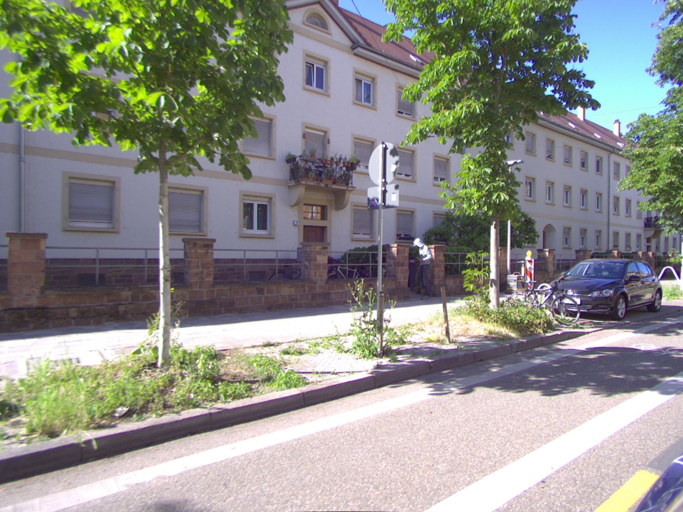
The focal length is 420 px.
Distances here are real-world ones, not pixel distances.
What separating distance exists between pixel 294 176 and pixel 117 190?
250 inches

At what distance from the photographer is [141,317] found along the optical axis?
27.0 ft

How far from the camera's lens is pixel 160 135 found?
461 cm

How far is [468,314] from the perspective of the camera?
848cm

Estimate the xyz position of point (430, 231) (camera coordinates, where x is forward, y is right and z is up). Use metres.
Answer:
(20.05, 4.23, 1.12)

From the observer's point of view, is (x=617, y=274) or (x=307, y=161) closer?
(x=617, y=274)

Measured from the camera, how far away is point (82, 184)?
42.5 feet

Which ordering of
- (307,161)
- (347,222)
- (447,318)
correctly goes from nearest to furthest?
(447,318)
(307,161)
(347,222)

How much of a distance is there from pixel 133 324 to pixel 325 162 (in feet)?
35.1

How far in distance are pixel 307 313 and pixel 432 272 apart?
5.52m

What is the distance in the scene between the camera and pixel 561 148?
99.3 ft

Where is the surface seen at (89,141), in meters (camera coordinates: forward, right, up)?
(4.77, -2.82, 1.23)

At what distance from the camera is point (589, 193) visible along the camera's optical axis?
33193mm

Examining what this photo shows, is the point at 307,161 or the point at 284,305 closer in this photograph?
the point at 284,305

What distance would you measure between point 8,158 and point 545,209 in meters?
29.0

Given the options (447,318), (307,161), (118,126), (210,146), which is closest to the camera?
(118,126)

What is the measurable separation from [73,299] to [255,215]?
917cm

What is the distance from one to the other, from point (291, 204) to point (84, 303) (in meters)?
10.1

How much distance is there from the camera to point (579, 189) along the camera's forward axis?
32.0 m

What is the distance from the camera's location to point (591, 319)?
1006 cm

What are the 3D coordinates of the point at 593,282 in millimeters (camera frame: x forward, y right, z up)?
(10286, 6184, -632)

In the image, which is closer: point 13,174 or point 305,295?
point 305,295

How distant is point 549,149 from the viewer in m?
29.3
